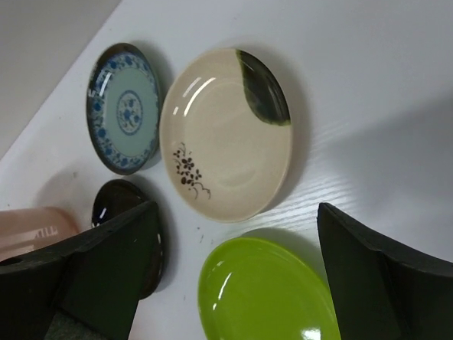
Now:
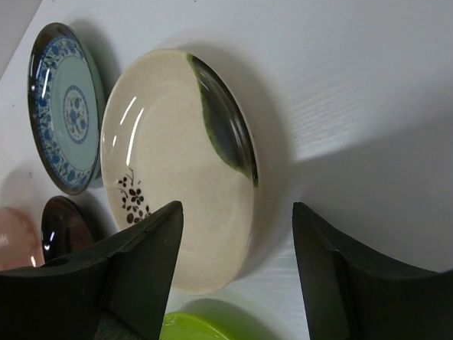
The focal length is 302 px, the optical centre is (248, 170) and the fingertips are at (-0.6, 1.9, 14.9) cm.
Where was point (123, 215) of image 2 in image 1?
[178, 179]
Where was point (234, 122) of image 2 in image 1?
[272, 89]
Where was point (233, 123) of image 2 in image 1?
[271, 89]
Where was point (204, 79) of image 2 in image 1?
[250, 63]
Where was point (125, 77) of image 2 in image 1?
[185, 73]
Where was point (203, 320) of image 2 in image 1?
[261, 239]
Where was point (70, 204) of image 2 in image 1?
[124, 183]
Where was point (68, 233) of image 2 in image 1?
[119, 206]
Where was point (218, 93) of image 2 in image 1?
[260, 71]
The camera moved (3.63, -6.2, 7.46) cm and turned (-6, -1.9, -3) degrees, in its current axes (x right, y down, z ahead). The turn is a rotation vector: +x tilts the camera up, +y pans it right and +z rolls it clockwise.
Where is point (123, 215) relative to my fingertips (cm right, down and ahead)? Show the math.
In image 1: (178, 179)
Lens distortion: small
Corrected for the turn = (178, 179) rotated by (6, 1.9, 3) degrees = (189, 144)
Shift in y = 144 - 215 = -71 px
Pixels from centre = 144 - 170 = -26 px
Depth = (focal length * move down - pixels from centre * move ahead) / shift = (302 * (-6.2) - (-26) * 7.46) / (-71) = (-1872.4 - (-193.96)) / (-71) = -1678.44 / (-71) = 23.6 cm
Right of the camera = (x - centre x) * depth / focal length = (123 - 248) * 23.6 / 302 = -9.8 cm
Down from the camera = (y - centre y) * depth / focal length = (215 - 170) * 23.6 / 302 = 3.5 cm
From the fingertips = (right, down, depth) - fingertips = (-9.8, 3.5, 23.6) - (-0.6, 1.9, 14.9) = (-9.2, 1.6, 8.7) cm
Between the fingers? no
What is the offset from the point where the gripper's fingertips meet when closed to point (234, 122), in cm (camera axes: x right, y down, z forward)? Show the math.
In image 1: (272, 89)
Lens distortion: small
Corrected for the turn = (272, 89) rotated by (6, 1.9, 3) degrees = (288, 55)
Shift in y = 55 - 122 = -67 px
Pixels from centre = 55 - 170 = -115 px
Depth = (focal length * move down - pixels from centre * move ahead) / shift = (302 * (-6.2) - (-115) * 7.46) / (-67) = (-1872.4 - (-857.9)) / (-67) = -1014.5 / (-67) = 15.1 cm
Right of the camera = (x - centre x) * depth / focal length = (234 - 248) * 15.1 / 302 = -0.7 cm
Down from the camera = (y - centre y) * depth / focal length = (122 - 170) * 15.1 / 302 = -2.4 cm
From the fingertips = (right, down, depth) - fingertips = (-0.7, -2.4, 15.1) - (-0.6, 1.9, 14.9) = (-0.1, -4.3, 0.2) cm
Between the fingers? no
